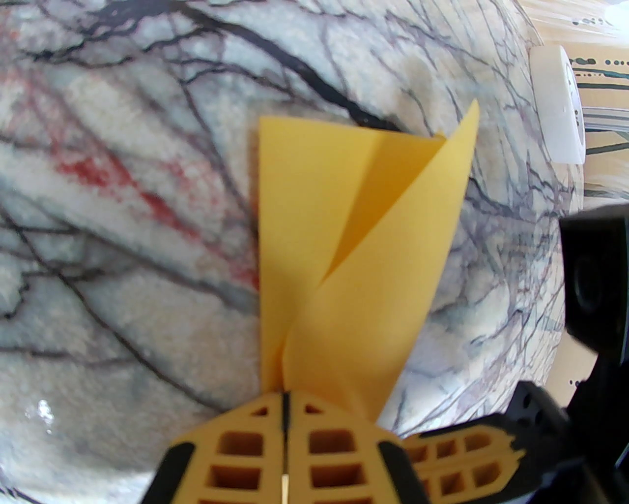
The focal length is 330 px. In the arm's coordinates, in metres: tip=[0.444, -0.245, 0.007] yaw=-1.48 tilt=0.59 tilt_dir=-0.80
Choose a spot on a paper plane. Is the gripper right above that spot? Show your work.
Paper plane: at (344, 236)
Spot straight below the gripper: (267, 393)
Offset right in the picture ≈ 0.021 m
Offset up in the picture ≈ 0.047 m
Picture right, in the arm's axes = (cos(yaw), sin(yaw)) = (cos(-1.48), sin(-1.48)) = (0.091, -0.996)
Picture up, in the arm's axes = (-sin(yaw), cos(yaw)) = (0.996, 0.091)
Move = offset right × picture right + offset up × picture up = 0.021 × (0.091, -0.996) + 0.047 × (0.996, 0.091) = (0.049, -0.017) m
Target = tip + move = (0.444, -0.245) + (0.049, -0.017) = (0.493, -0.262) m
Length of the move = √(0.049² + (-0.017)²) = 0.052 m
Lined up (within 0.02 m)? 0.052 ≥ 0.02, so no
